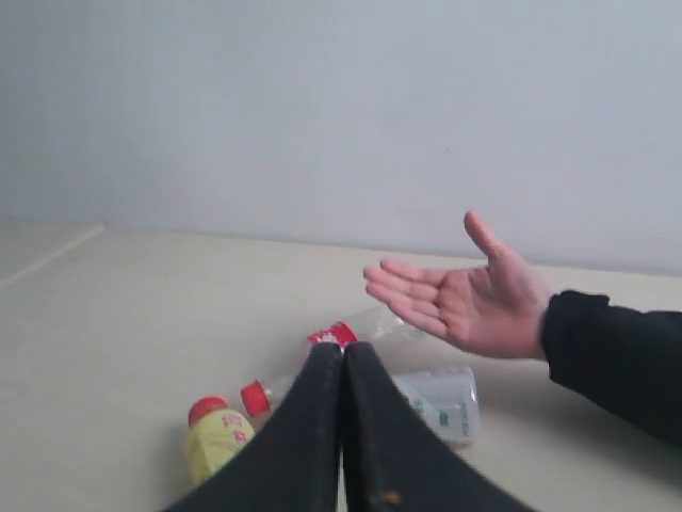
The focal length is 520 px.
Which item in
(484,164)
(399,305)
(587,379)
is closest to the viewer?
(587,379)

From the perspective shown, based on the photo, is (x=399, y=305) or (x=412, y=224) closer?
(x=399, y=305)

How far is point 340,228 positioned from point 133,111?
16.69 inches

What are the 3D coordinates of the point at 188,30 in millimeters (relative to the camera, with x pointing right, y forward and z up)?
(-230, 806, 313)

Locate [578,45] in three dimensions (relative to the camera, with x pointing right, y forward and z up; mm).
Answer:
(274, 608, 218)

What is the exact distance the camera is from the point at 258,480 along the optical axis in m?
0.067

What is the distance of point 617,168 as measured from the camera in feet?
2.149

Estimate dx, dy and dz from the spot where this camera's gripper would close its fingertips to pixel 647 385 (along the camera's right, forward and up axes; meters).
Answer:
(0.229, 0.276, -0.078)

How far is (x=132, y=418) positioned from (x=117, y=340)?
168mm

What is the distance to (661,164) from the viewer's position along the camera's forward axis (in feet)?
2.079

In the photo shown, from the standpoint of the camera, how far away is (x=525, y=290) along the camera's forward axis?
1.506ft

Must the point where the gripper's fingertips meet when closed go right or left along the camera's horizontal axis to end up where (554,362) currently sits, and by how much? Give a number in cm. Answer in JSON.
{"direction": "right", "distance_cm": 17.9}

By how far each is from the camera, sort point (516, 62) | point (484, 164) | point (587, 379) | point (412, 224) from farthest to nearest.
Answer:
point (412, 224) → point (484, 164) → point (516, 62) → point (587, 379)

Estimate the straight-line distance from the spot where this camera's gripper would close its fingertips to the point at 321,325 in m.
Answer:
0.577

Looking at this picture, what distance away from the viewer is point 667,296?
643 millimetres

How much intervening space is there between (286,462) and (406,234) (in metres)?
0.763

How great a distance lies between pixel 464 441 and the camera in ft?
1.569

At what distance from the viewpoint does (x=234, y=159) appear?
2.930ft

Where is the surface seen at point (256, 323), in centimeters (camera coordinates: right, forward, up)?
(-11.3, 71.7, -12.0)

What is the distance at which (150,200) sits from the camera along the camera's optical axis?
102.5cm

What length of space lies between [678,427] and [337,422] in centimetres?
40.4

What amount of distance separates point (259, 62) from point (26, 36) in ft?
1.582

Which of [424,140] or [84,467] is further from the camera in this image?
[424,140]

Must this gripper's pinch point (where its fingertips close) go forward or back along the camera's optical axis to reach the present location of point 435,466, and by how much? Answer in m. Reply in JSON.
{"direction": "back", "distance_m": 0.049}

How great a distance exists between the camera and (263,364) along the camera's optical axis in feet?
2.096

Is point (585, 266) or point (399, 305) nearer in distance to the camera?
point (399, 305)

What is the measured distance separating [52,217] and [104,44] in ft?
1.549
